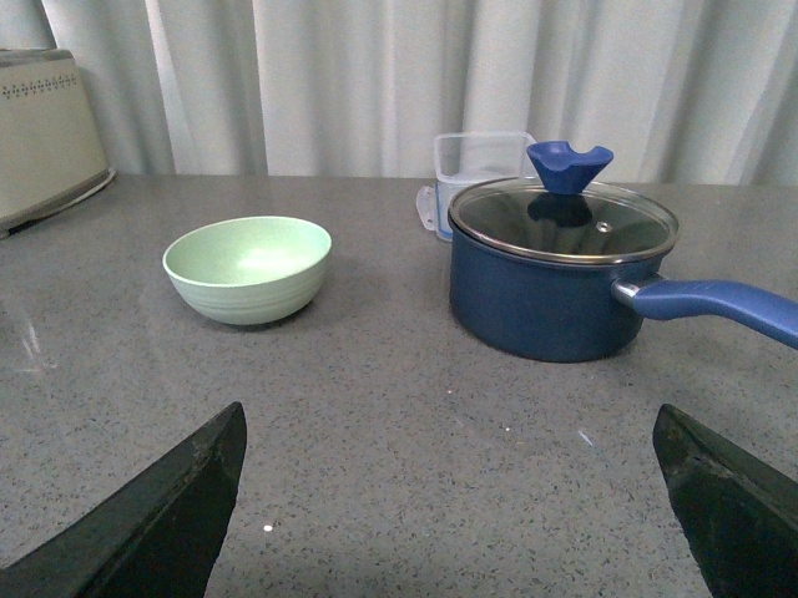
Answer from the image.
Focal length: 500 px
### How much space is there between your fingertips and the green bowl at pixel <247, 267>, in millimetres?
Something like 401 millimetres.

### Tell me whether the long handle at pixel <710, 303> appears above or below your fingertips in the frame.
In the frame, the long handle at pixel <710, 303> is above the fingertips.

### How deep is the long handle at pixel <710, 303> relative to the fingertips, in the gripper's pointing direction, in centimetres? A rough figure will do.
About 16 centimetres, forward only.

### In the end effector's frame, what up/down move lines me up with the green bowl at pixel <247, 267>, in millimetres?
The up/down offset of the green bowl at pixel <247, 267> from the tool axis, in the end effector's frame, is 134 millimetres down.

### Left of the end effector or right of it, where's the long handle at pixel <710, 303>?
Hmm, right.

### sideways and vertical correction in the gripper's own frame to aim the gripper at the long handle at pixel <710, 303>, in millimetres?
Go 163 millimetres to the right and 66 millimetres down.

